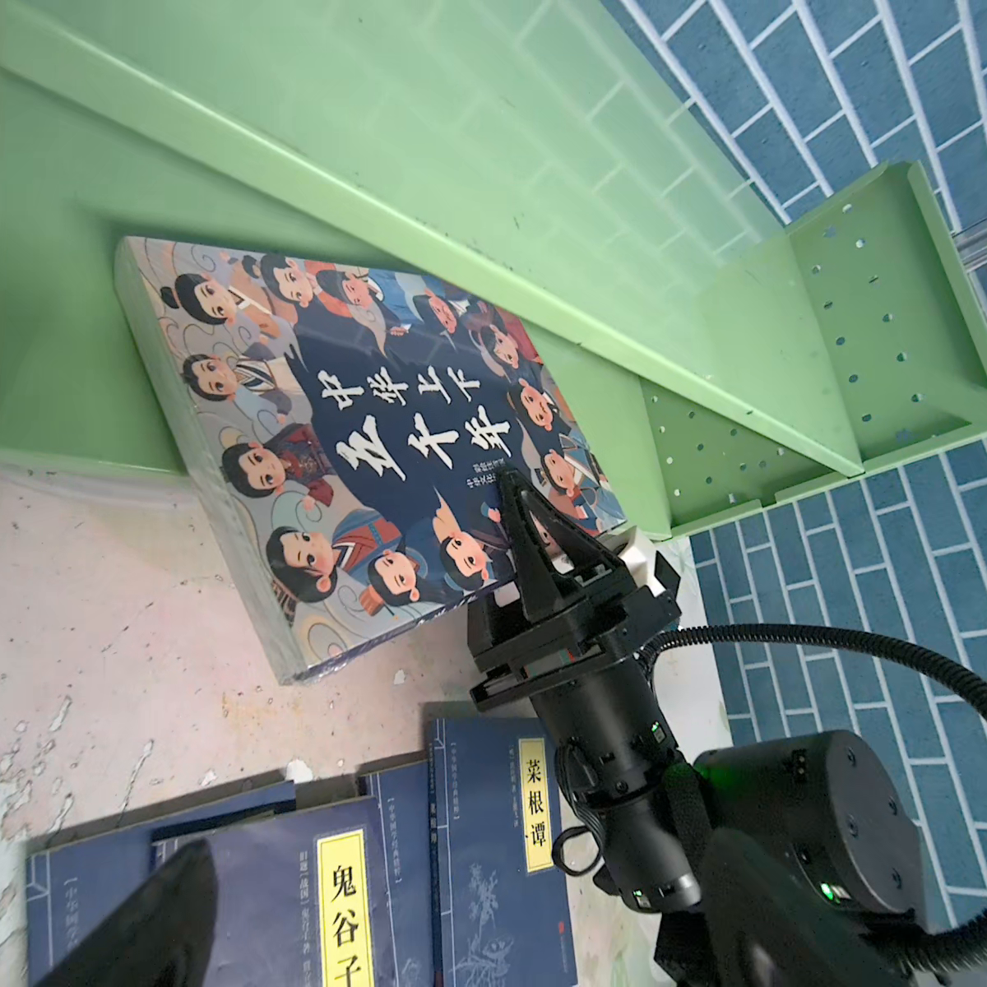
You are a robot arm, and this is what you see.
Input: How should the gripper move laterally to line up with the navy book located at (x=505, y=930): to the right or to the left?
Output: Right.
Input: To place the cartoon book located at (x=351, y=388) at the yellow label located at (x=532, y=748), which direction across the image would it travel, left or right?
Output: Right.
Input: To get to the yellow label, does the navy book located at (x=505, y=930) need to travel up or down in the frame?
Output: Up.
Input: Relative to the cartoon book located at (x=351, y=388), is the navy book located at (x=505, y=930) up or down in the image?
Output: Down.
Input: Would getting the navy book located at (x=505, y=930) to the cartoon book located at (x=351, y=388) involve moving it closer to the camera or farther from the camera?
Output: Closer.
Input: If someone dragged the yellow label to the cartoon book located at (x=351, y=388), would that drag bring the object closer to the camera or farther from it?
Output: Closer.
